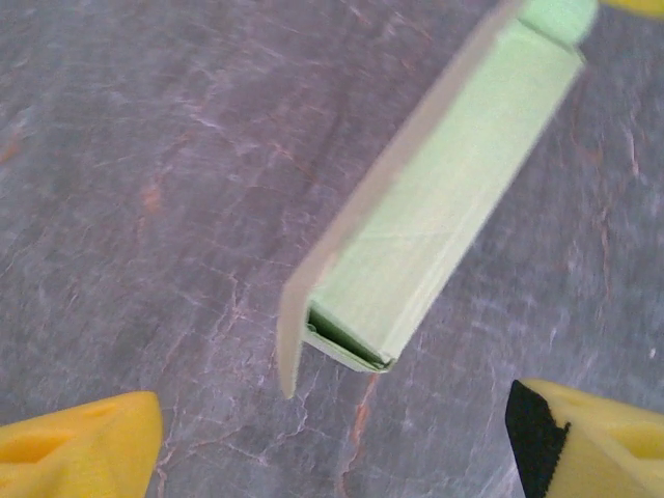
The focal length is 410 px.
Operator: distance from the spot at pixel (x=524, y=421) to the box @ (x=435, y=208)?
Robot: 74 mm
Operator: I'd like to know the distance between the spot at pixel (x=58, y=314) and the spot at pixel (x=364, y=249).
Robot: My estimate is 197 mm.
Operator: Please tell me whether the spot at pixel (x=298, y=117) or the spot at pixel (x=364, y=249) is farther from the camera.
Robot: The spot at pixel (x=298, y=117) is more distant.
